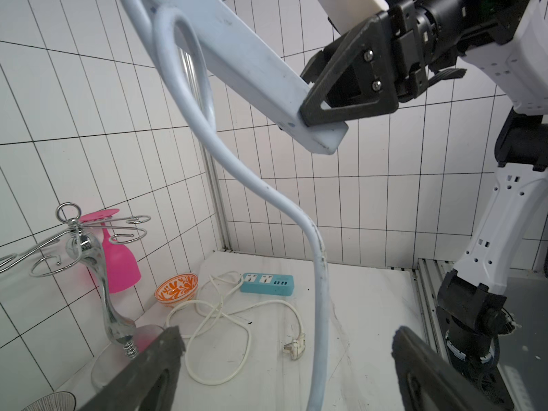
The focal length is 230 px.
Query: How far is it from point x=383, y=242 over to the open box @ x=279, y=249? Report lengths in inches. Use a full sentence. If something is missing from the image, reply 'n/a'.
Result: n/a
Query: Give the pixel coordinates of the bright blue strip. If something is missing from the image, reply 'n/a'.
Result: x=267, y=283
